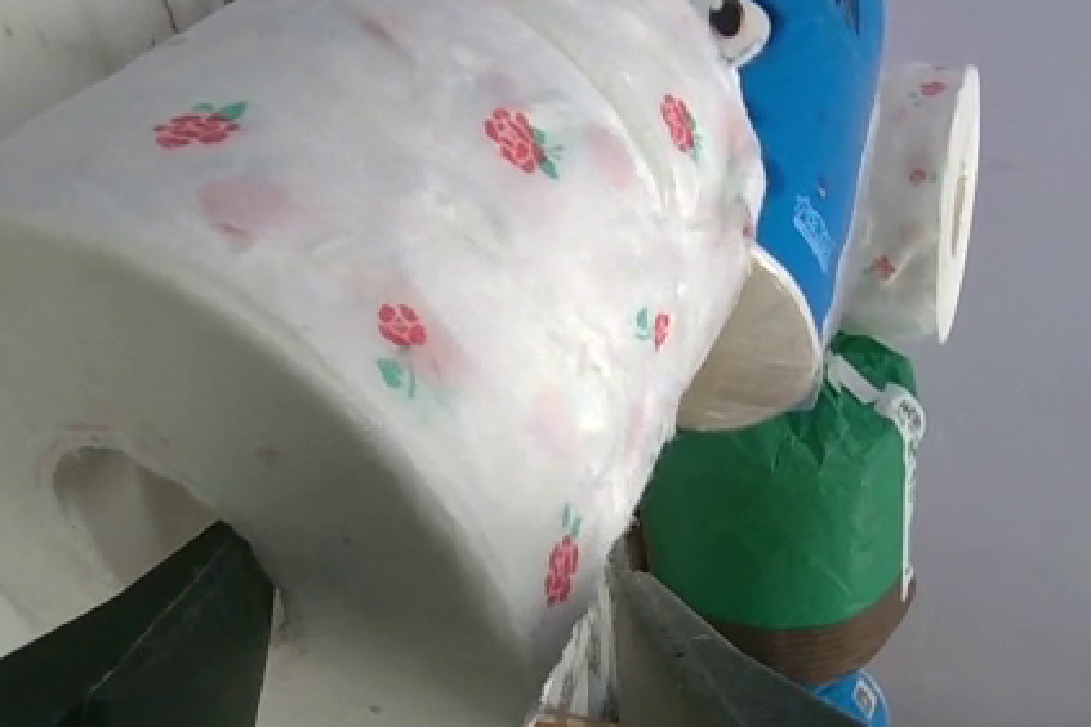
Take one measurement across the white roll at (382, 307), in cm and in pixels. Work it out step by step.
Actual size ≈ 9.3 cm
Edge pixels: (60, 108), (649, 473)
Size in pixels = √((649 - 60)² + (473 - 108)²) = 693 px
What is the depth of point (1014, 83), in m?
0.467
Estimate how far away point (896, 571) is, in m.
0.412
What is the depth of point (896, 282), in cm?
38.5
